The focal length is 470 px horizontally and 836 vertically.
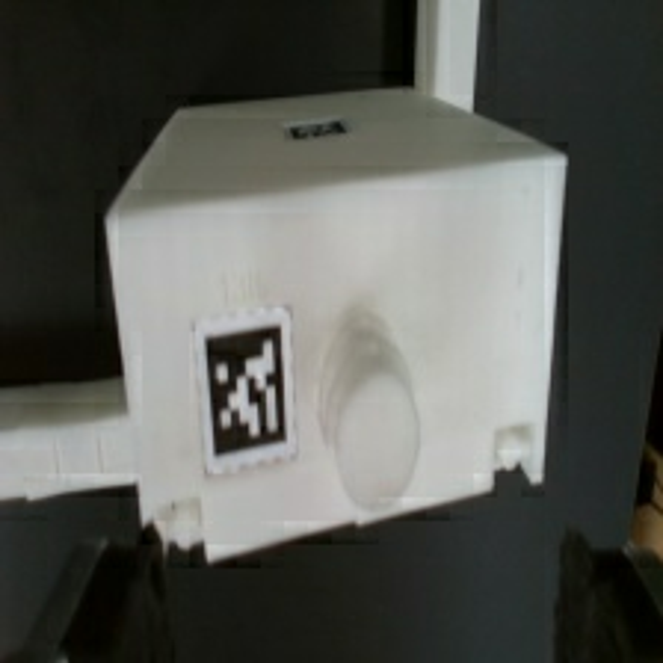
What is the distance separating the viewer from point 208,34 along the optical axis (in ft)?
0.755

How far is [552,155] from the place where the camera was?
0.432ft

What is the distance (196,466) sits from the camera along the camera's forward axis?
128mm

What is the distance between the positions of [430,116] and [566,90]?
131mm

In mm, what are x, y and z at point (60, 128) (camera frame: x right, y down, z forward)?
(-133, -54, 227)

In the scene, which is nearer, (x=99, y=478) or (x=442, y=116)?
(x=442, y=116)

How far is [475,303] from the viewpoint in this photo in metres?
0.135

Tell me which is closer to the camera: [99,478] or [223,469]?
[223,469]

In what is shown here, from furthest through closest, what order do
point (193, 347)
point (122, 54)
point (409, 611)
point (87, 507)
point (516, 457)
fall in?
point (409, 611) > point (87, 507) > point (122, 54) > point (516, 457) > point (193, 347)

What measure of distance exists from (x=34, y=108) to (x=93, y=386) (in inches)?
3.21

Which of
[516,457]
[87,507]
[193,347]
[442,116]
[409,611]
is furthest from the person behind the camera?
[409,611]

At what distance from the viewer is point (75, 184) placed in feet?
0.763

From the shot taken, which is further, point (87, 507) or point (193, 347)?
point (87, 507)

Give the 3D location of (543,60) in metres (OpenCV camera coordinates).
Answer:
(0.116, -0.084, 0.263)

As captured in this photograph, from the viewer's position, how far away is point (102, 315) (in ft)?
0.809

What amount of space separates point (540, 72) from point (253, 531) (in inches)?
8.70

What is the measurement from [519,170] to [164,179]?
9.9 centimetres

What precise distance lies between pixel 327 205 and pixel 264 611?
0.221m

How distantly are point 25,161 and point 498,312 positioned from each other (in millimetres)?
221

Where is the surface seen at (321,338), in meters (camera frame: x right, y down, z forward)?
(-0.004, 0.002, 0.128)

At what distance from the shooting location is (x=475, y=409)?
0.142m

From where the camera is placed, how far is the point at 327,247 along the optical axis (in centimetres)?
12.3

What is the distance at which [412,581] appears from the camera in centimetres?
31.9
